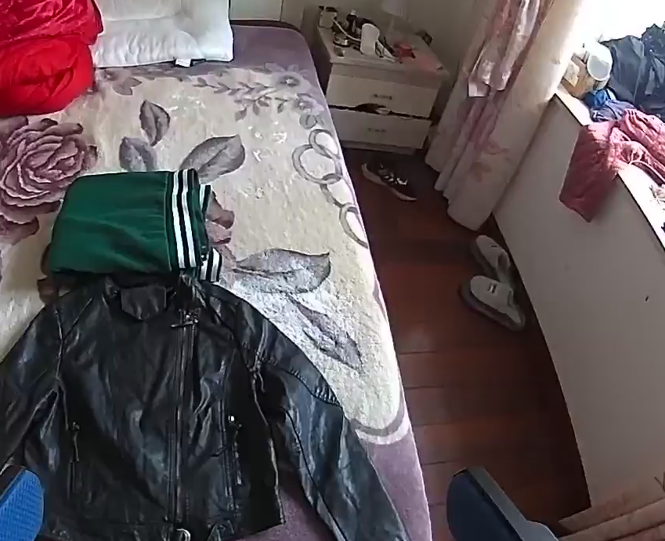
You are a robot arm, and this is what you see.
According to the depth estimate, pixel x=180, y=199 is 1.04 meters from the camera.
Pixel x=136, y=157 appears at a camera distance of 1.26 meters.
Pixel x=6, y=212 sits 1.06 meters from the camera.
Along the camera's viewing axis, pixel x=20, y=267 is 0.96 meters out.
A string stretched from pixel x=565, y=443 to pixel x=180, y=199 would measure 1.49 meters.
